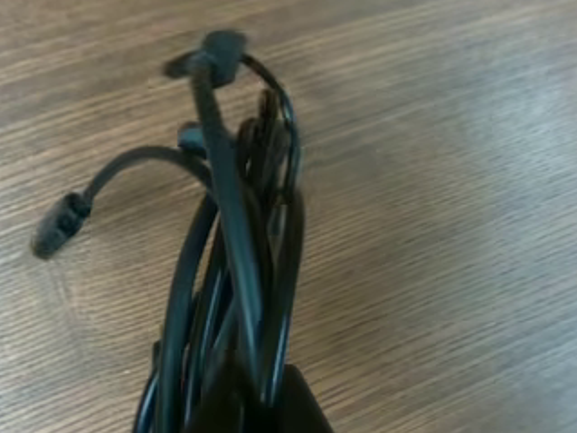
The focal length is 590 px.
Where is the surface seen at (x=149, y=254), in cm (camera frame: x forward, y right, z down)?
(22.4, -5.3, 1.4)

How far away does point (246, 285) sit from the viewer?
93 mm

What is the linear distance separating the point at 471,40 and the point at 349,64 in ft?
0.196

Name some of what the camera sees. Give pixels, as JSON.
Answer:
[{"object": "cables", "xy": [234, 221]}]

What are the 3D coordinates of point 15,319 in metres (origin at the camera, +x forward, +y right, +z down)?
(0.211, -0.100, 0.037)

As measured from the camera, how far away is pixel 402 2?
24.9 centimetres

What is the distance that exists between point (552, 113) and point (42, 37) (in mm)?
225

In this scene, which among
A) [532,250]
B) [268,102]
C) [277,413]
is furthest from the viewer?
[532,250]

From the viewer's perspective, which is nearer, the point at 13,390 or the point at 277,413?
the point at 277,413

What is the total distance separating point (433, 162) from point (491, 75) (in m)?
0.049

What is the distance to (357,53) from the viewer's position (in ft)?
0.801

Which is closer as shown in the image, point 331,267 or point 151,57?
point 151,57

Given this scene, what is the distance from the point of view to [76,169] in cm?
21.4

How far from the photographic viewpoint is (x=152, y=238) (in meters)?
0.224

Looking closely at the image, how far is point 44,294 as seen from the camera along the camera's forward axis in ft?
0.701

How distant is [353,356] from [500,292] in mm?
76

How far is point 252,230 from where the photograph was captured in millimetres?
99

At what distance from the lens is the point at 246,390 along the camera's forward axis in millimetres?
85
